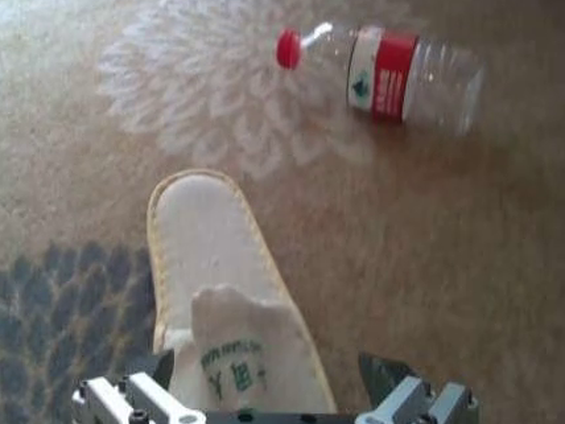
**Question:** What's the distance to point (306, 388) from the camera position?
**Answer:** Around 255 millimeters.

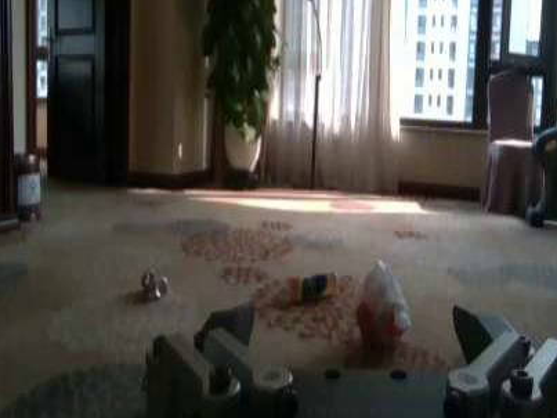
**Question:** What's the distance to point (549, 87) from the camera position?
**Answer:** Around 3656 millimeters.

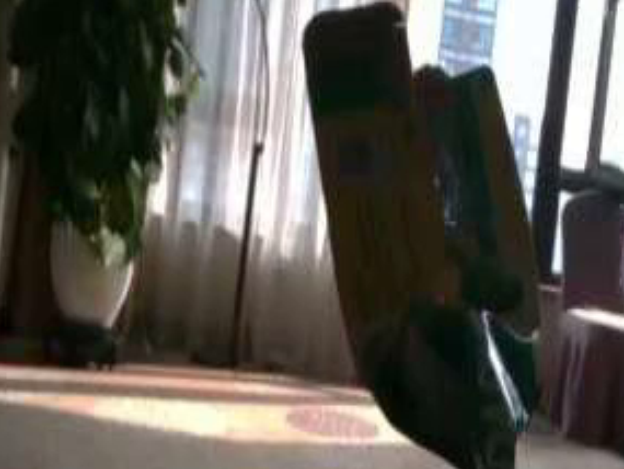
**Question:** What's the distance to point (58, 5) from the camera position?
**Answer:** Around 2867 millimeters.

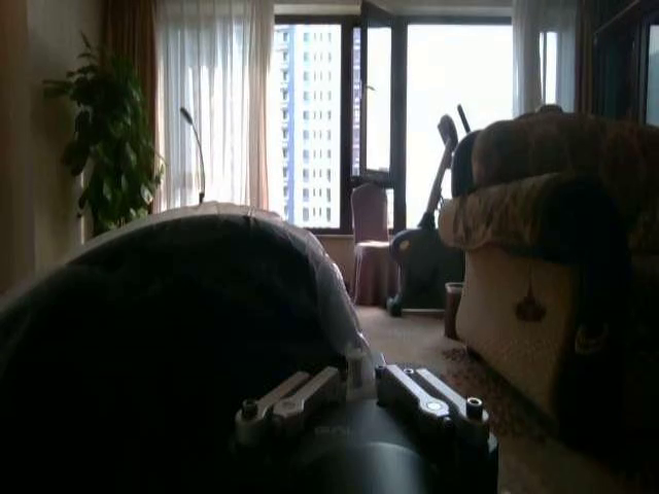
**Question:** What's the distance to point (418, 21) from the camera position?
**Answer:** Around 3660 millimeters.

